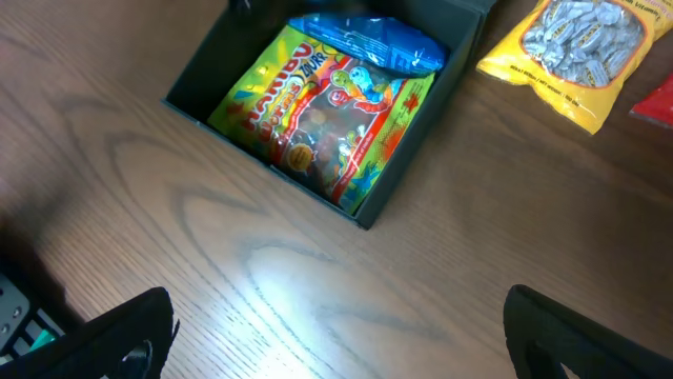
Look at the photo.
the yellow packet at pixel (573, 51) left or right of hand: right
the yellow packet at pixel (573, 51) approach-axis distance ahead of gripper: 23.2 cm
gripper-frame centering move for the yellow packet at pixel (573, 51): right 19.8 cm, up 5.8 cm
